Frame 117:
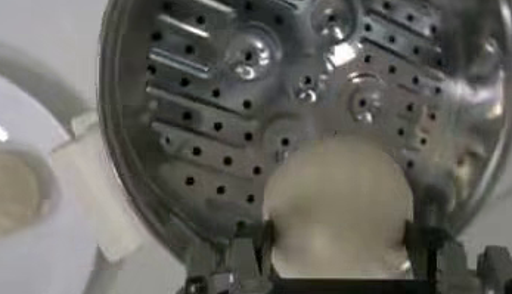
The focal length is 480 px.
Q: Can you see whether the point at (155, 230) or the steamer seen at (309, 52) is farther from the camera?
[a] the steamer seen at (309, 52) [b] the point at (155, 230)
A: [a]
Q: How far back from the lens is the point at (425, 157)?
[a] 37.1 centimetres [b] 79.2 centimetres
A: [a]
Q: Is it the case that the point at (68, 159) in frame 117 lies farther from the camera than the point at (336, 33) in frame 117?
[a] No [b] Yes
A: [a]
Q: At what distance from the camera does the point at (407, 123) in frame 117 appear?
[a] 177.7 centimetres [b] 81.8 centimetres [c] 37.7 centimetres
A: [c]
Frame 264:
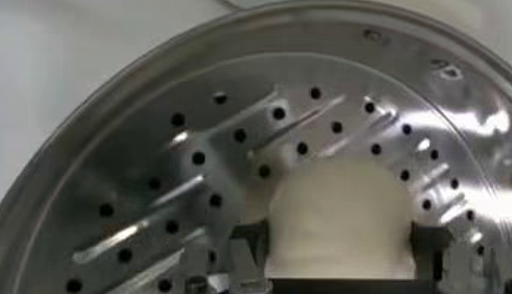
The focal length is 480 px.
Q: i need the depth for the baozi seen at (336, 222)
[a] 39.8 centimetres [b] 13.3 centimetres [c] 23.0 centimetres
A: [c]
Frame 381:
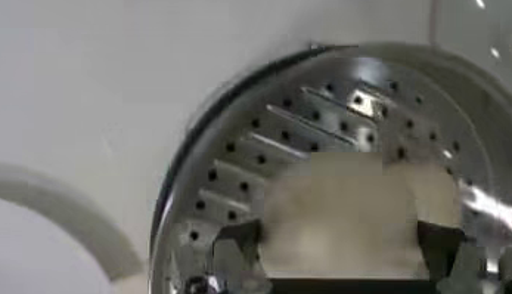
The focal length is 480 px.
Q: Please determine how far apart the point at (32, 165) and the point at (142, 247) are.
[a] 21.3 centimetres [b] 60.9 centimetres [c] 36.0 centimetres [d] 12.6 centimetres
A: [d]
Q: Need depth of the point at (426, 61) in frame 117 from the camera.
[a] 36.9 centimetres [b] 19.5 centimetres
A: [a]
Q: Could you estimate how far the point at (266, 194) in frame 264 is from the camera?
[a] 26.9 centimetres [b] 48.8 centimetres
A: [a]
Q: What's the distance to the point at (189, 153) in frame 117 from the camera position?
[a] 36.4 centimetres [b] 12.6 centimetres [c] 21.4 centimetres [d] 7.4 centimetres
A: [a]
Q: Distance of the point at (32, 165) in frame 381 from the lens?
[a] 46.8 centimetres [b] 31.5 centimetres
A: [a]
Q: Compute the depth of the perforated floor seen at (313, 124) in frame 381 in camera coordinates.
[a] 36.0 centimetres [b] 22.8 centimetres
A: [a]
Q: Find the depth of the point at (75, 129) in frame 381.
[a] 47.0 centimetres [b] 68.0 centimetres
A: [a]
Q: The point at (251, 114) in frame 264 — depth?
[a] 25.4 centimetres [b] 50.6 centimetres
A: [a]
